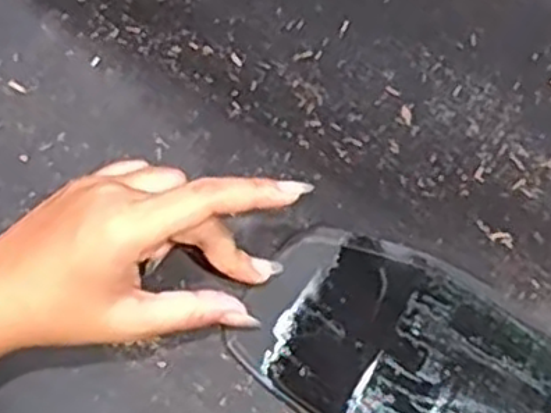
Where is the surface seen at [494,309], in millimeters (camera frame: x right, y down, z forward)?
(101, 47, 408)

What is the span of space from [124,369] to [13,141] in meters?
0.126

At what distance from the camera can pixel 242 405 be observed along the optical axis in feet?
1.307

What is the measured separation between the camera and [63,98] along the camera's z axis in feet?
1.440

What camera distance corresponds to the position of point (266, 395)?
0.399 metres

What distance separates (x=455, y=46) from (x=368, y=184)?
9.9 centimetres

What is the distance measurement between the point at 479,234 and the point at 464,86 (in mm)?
90

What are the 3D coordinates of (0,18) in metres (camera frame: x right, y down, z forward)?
(-0.142, -0.098, 0.455)

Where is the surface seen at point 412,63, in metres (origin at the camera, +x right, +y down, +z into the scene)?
(0.075, -0.078, 0.478)

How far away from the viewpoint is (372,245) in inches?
16.35

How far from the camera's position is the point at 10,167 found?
1.410 feet

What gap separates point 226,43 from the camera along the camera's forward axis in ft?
1.592

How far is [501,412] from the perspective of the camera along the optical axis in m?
0.395

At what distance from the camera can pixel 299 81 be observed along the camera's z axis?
18.70 inches

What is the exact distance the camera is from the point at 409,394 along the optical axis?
0.397 meters

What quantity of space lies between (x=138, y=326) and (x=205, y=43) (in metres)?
0.171
